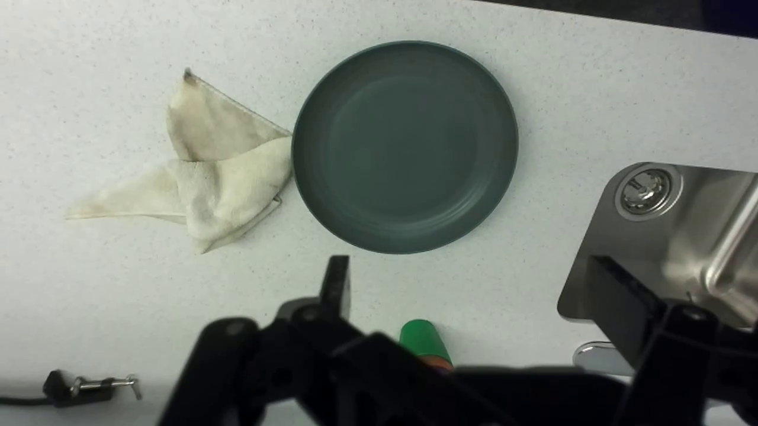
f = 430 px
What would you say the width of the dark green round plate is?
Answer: 0.254 meters
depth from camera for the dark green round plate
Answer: 0.498 meters
